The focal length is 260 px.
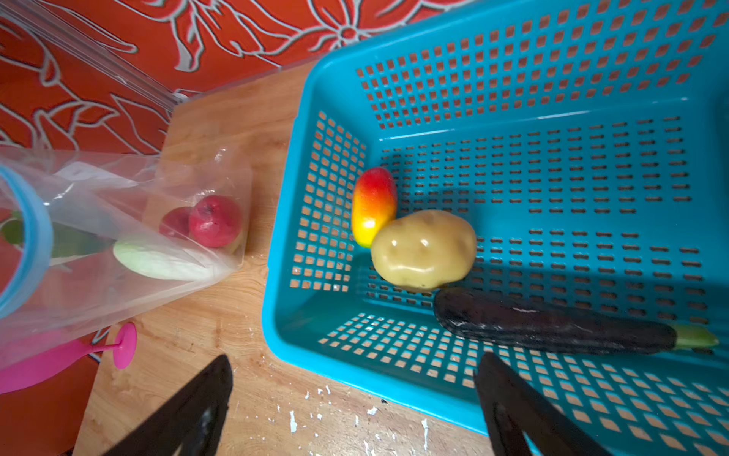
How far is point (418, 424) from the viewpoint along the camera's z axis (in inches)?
9.34

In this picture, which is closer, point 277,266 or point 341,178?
point 277,266

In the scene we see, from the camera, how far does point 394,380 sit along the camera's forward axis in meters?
0.156

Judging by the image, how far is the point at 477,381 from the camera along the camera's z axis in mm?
96

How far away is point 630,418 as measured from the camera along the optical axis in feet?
0.431

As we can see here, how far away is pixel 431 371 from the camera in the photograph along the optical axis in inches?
6.48

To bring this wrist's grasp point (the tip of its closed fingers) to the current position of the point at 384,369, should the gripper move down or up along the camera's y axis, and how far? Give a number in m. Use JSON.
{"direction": "down", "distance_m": 0.040}

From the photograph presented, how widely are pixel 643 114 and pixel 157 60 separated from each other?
76.5 centimetres

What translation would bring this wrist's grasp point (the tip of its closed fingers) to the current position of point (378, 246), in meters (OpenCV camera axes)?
(0.022, -0.027, 0.146)

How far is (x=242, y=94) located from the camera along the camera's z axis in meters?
0.496

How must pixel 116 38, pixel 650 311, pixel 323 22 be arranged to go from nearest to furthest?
1. pixel 650 311
2. pixel 323 22
3. pixel 116 38

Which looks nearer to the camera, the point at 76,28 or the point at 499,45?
the point at 499,45

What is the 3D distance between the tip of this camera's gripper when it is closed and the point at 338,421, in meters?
0.232

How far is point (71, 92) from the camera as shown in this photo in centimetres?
50.4

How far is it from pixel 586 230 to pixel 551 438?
21.3cm

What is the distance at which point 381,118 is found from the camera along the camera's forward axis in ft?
0.972

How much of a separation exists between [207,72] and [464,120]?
1.792 feet

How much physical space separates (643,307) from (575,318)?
0.055m

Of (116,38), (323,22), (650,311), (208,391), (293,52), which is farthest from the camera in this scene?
(116,38)

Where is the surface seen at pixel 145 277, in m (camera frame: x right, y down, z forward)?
(-0.213, 0.055, 0.258)

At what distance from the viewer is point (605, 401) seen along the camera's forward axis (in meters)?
0.141

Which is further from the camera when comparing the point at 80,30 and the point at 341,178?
the point at 80,30

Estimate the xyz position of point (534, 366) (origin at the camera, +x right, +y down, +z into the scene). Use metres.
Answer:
(0.122, 0.094, 0.173)

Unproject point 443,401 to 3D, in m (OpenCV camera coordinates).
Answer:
(0.048, 0.094, 0.140)

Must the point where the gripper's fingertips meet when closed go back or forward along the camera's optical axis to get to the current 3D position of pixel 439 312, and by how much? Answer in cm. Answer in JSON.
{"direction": "forward", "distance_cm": 12.0}

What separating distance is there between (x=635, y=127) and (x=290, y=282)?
0.317 meters

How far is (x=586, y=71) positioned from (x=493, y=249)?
0.153m
